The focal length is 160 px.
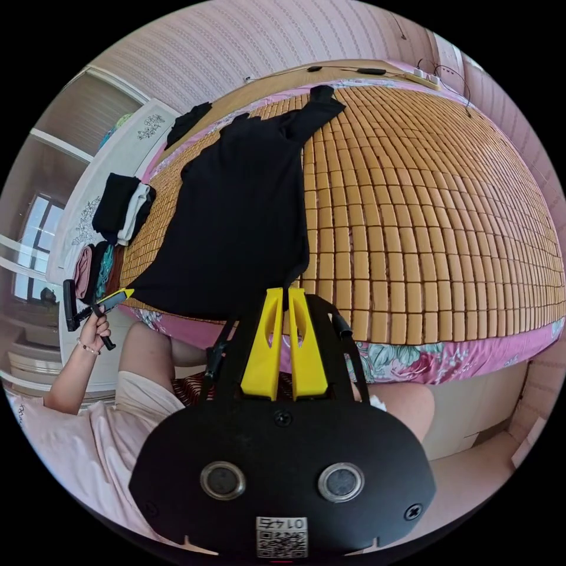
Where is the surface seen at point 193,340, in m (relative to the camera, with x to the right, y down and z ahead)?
(-0.217, 0.126, 0.358)

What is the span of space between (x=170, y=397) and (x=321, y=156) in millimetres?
713

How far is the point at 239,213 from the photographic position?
31.0cm

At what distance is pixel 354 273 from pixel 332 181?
0.18 m

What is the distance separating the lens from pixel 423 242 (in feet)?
0.63

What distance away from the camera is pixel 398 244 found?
0.684 ft

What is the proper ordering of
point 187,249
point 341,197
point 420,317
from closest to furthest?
1. point 420,317
2. point 341,197
3. point 187,249

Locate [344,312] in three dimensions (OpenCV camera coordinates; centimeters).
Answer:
(8.9, 3.3, 22.4)

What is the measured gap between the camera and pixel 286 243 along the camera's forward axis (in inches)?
10.44

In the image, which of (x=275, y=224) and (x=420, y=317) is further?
(x=275, y=224)

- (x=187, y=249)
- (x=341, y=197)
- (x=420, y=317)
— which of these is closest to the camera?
(x=420, y=317)

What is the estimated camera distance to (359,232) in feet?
0.77

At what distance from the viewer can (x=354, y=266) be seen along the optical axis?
231 mm

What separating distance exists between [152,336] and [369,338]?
66.1cm

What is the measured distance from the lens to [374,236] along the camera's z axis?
22.4 cm

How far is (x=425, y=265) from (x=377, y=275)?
0.08 meters

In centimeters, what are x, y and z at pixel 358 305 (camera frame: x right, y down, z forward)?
(10.8, 2.3, 22.0)

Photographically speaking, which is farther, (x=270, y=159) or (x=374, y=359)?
(x=270, y=159)

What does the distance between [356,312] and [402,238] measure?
0.14 meters

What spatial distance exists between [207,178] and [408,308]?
20.95 inches

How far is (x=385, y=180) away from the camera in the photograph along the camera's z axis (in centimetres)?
22.6

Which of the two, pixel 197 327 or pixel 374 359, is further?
pixel 197 327

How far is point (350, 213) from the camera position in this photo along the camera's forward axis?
24.4cm
